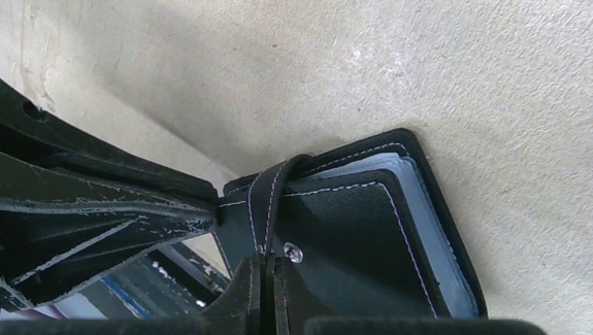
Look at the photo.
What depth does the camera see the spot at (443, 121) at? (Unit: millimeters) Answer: I'd say 145 millimeters.
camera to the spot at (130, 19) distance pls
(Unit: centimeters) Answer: Depth: 20.5 centimeters.
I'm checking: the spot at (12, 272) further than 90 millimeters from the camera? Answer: yes
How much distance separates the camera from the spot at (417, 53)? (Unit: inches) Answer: Around 5.5 inches.
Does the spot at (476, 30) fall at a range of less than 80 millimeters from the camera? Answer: no
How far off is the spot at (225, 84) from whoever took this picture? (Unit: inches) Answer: I'd say 7.5 inches.
